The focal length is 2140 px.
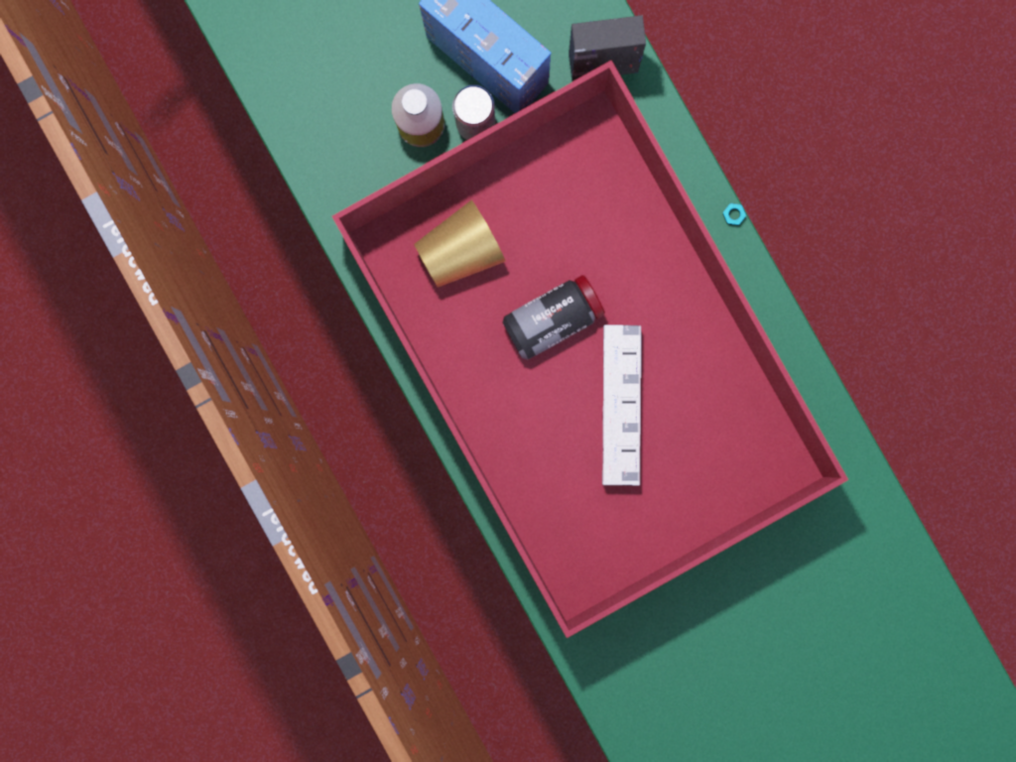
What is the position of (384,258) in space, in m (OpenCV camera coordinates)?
(-0.164, -0.162, 2.840)

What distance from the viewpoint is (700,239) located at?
2.72m

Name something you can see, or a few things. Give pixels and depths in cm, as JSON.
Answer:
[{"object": "can", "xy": [473, 111], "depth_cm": 271.5}, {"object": "box", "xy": [621, 405], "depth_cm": 279.4}]

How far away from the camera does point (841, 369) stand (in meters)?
3.54

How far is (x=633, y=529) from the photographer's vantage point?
282.3 cm

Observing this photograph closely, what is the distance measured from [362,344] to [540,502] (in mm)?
803

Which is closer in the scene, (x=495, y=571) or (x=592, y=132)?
(x=592, y=132)

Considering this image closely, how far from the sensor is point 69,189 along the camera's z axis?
11.675 feet

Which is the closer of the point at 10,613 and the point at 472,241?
the point at 472,241

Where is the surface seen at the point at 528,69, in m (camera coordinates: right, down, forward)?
(0.025, -0.384, 2.644)

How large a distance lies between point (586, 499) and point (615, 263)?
12.38 inches

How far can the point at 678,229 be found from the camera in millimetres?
2839

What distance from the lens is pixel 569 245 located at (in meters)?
2.84

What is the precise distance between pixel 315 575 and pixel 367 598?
1.468 ft

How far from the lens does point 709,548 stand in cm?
270.4

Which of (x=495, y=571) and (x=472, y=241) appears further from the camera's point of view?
(x=495, y=571)

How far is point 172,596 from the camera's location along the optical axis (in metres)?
3.53

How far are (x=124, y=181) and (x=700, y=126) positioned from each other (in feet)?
3.58
